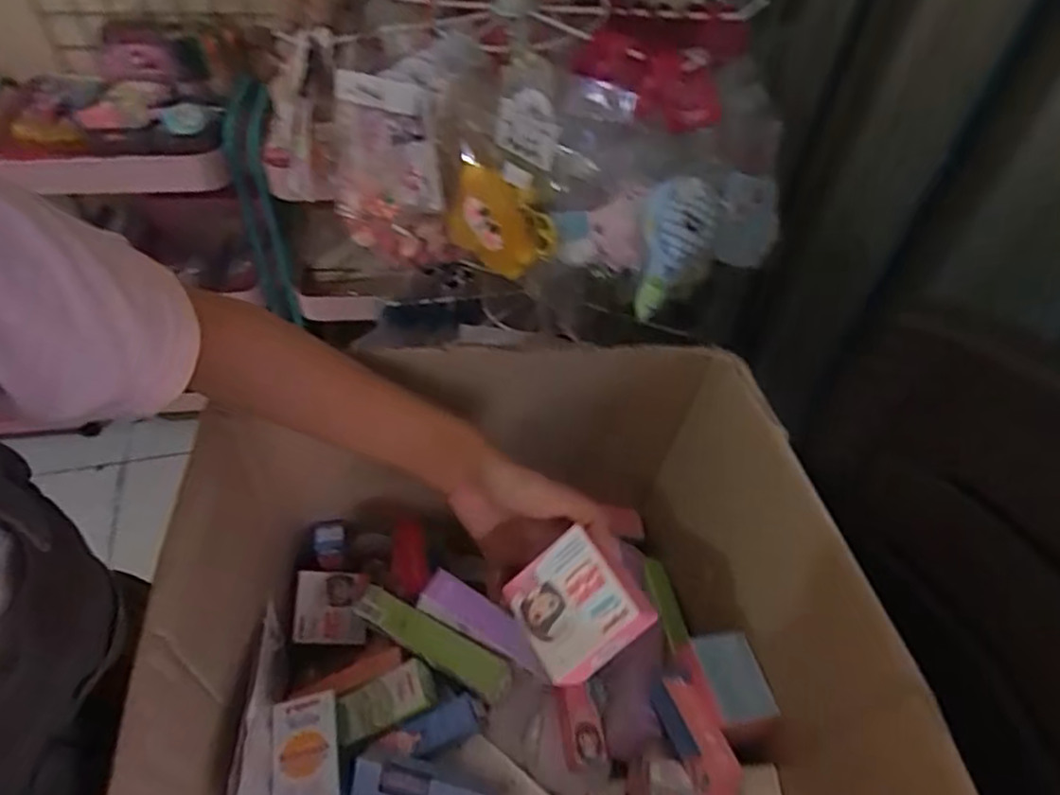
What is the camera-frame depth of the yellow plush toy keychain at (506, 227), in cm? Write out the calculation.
Opposite edges: (459, 173), (552, 247)
Physical span parallel to the image plane ≈ 8.7 cm
Apparent span = √((552 - 459)² + (247 - 173)²) = 119 px
Focal length ≈ 690 px
Distance from the camera = focal length × physical span / apparent span = 690 × 8.7 / 119 = 50.4 cm
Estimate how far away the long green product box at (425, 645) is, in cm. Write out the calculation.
Opposite edges: (363, 595), (506, 689)
Physical span parallel to the image plane ≈ 12.7 cm
Apparent span = √((506 - 363)² + (689 - 595)²) = 171 px
Distance from the camera = focal length × physical span / apparent span = 690 × 12.7 / 171 = 51.2 cm
